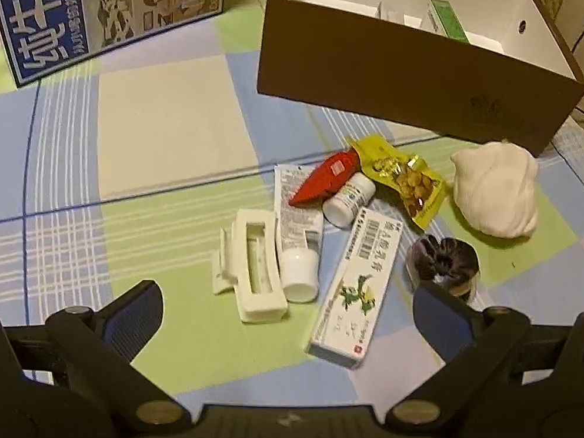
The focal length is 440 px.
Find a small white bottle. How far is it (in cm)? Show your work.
Location: (350, 201)
Edges: (331, 223), (365, 177)
Size in the image = sqrt((365 - 331)^2 + (223 - 177)^2) = 57 px
Real size ≈ 5.0 cm
Depth = focal length * real size / size in the image = 440 * 5.0 / 57 = 38.6 cm
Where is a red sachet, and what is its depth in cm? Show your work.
Location: (329, 178)
Edges: (298, 206), (355, 151)
Size in the image = sqrt((355 - 298)^2 + (206 - 151)^2) = 79 px
Real size ≈ 6.9 cm
Depth = focal length * real size / size in the image = 440 * 6.9 / 79 = 38.4 cm
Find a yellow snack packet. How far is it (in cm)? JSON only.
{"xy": [403, 178], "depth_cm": 39.3}
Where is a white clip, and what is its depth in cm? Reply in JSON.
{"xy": [250, 266], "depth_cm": 31.3}
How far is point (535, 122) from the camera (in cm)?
42.3
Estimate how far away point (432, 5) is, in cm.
53.6
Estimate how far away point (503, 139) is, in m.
0.451
